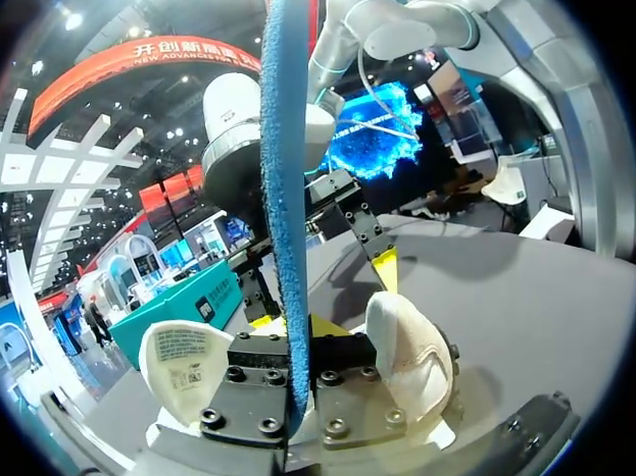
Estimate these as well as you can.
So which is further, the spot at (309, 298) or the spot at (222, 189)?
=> spot at (309, 298)
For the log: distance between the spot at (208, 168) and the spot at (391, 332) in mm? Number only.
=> 142
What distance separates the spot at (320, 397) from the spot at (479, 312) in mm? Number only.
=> 216
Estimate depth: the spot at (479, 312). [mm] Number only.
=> 178
